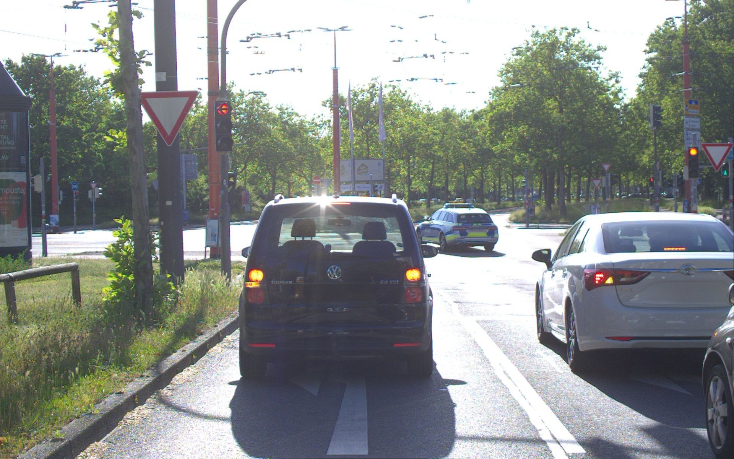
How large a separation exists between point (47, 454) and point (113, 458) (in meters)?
0.69

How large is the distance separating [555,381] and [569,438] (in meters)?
2.81

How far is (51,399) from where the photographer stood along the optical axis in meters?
9.02

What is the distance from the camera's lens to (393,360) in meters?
11.4

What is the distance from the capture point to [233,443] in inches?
336

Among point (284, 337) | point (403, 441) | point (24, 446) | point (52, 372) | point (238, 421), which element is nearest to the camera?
point (24, 446)

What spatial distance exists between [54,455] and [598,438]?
3.58m

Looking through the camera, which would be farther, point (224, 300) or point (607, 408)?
point (224, 300)

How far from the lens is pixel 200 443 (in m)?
8.52

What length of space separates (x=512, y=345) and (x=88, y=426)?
696cm

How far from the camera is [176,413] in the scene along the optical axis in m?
9.70

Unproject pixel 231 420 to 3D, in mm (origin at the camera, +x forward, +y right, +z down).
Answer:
(9459, -965, 1403)

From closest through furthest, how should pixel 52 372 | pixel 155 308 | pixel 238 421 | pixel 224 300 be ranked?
1. pixel 238 421
2. pixel 52 372
3. pixel 155 308
4. pixel 224 300

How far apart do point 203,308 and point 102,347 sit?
4.59 m

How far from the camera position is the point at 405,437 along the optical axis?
878cm

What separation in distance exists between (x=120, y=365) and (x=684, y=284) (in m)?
4.84

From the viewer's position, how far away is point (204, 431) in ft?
29.8

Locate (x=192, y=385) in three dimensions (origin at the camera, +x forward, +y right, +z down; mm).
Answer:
(11355, -1493, 1385)

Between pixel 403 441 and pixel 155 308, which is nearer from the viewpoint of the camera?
pixel 403 441

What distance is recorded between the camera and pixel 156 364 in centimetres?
1142

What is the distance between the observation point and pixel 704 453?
27.1ft

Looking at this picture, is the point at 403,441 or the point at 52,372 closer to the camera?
the point at 403,441

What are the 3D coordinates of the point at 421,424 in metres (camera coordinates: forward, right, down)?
(9.31, 0.40, 1.40)
